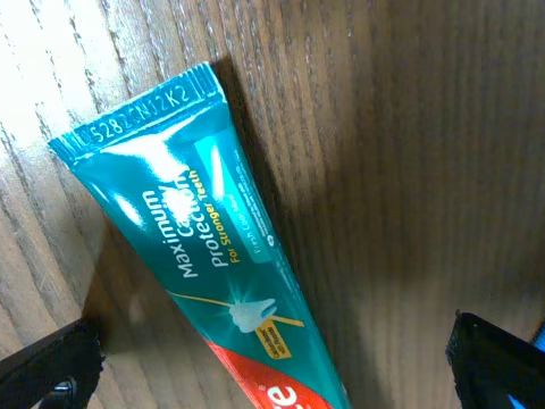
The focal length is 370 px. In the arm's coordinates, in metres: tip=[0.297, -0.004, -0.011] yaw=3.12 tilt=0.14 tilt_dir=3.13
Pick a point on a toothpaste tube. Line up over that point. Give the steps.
Toothpaste tube: at (156, 159)
Going straight down, the gripper lands at: (262, 335)
Gap right in the picture ≈ -0.022 m
Gap up in the picture ≈ 0.050 m
Picture right, in the arm's axes = (cos(yaw), sin(yaw)) = (cos(3.12), sin(3.12)) = (-1.000, 0.022)
Picture up, in the arm's axes = (-sin(yaw), cos(yaw)) = (-0.022, -1.000)
Move = gap right × picture right + gap up × picture up = -0.022 × (-1.000, 0.022) + 0.050 × (-0.022, -1.000) = (0.021, -0.050) m
Target = tip + move = (0.297, -0.004) + (0.021, -0.050) = (0.318, -0.054) m
Distance to move = √(0.021² + (-0.050)²) = 0.054 m
Lined up to begin with (within 0.02 m)? 0.054 ≥ 0.02, so no
